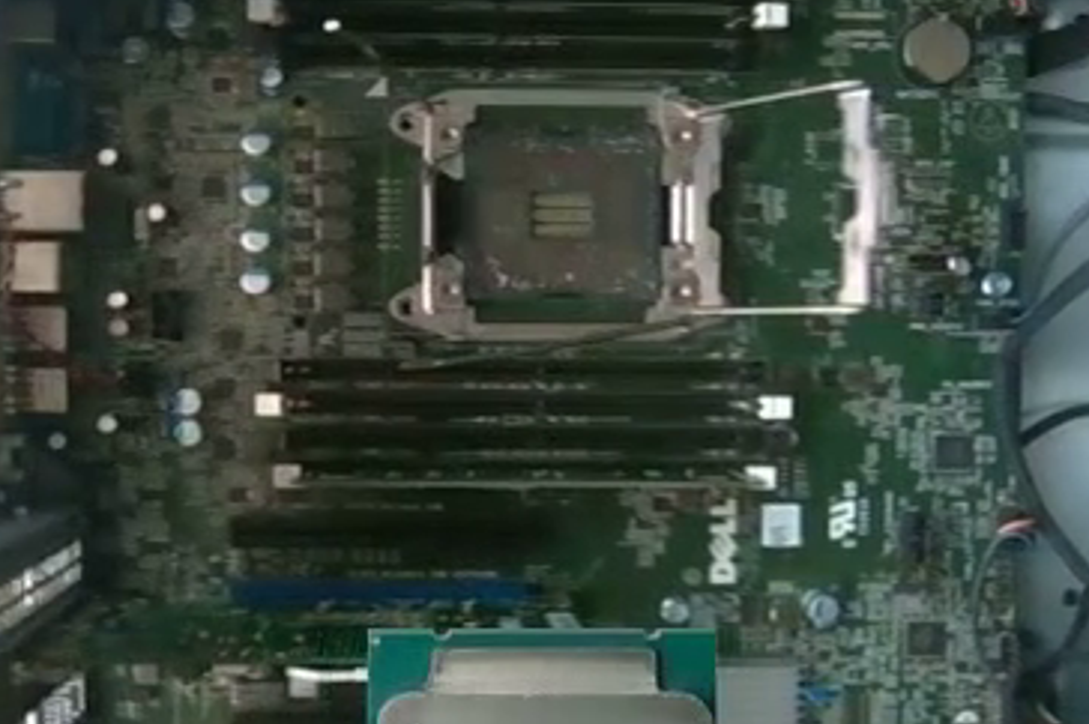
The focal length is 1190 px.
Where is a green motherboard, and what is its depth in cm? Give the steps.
Position in the image: (507, 294)
Opposite edges: (21, 411), (987, 397)
Apparent size = √((987 - 21)² + (411 - 397)²) = 966 px
Physical size ≈ 29.3 cm
Distance from the camera = focal length · physical size / apparent size = 1190 · 29.3 / 966 = 36.1 cm
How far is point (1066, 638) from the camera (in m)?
0.36
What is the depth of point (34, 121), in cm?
35.2
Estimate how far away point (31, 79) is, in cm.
35.4
